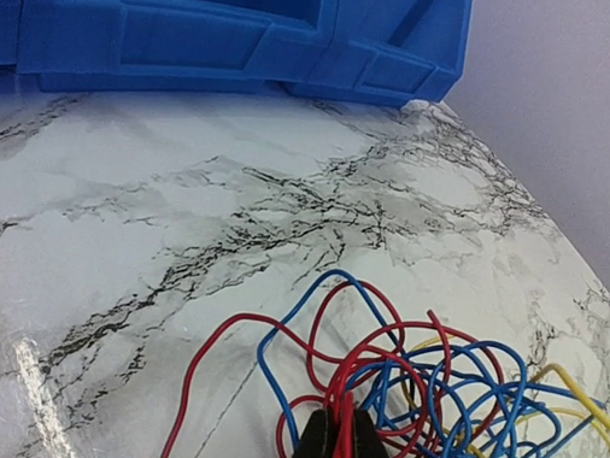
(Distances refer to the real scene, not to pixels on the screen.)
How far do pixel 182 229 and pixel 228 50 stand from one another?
0.089m

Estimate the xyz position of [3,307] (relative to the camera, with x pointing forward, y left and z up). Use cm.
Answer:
(9.8, 9.1, -2.4)

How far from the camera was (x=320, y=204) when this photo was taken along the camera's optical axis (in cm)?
19.7

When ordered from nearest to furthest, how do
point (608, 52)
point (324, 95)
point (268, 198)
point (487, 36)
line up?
point (268, 198)
point (324, 95)
point (608, 52)
point (487, 36)

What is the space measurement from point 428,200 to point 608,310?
21.5 centimetres

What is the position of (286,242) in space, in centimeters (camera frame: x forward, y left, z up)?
(17.0, 0.8, -0.6)

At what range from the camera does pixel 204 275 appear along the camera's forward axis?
0.141m

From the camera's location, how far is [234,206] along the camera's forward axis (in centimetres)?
17.0

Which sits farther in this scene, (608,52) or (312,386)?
(608,52)

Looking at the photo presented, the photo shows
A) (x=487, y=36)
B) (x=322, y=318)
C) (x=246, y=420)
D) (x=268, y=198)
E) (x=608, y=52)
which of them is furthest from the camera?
(x=487, y=36)

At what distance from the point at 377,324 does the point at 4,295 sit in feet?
0.454

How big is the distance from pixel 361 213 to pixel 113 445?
0.155 meters

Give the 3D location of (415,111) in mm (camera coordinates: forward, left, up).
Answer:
(343, -97, 105)

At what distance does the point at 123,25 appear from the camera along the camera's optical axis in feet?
0.449

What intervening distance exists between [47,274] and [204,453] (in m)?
0.073

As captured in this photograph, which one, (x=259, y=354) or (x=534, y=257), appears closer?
(x=259, y=354)

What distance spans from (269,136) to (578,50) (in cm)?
36.0

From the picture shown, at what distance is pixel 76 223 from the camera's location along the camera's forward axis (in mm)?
128

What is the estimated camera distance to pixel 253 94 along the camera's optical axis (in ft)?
0.768

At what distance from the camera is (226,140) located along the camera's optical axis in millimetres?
195

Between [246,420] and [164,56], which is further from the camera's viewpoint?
[164,56]

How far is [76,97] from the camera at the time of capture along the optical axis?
0.165 metres

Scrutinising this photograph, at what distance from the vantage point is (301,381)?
131mm
